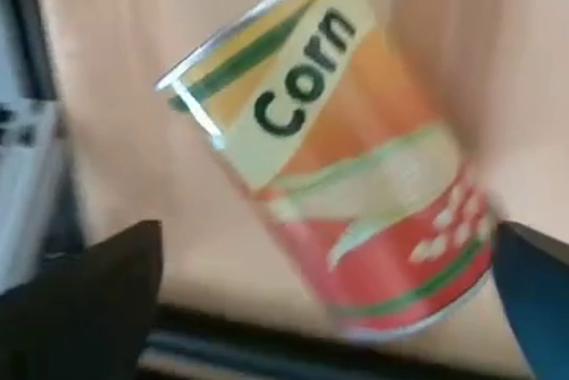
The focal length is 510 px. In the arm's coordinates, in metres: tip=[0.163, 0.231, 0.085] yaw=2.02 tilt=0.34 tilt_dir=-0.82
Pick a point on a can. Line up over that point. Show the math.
Can: pixel (301, 93)
Where the gripper would land: (356, 187)
Error right in the picture ~ -0.016 m
Error up in the picture ~ 0.023 m
Picture right, in the arm's axes = (cos(yaw), sin(yaw)) = (cos(2.02), sin(2.02)) = (-0.434, 0.901)
Picture up, in the arm's axes = (-sin(yaw), cos(yaw)) = (-0.901, -0.434)
Move = error right * picture right + error up * picture up = -0.016 * (-0.434, 0.901) + 0.023 * (-0.901, -0.434) = (-0.014, -0.024) m
New position = tip + move = (0.163, 0.231) + (-0.014, -0.024) = (0.149, 0.207) m
Distance to move = sqrt((-0.014)**2 + (-0.024)**2) = 0.028 m
Lined up before the move (within 0.02 m)? 0.028 >= 0.02, so no
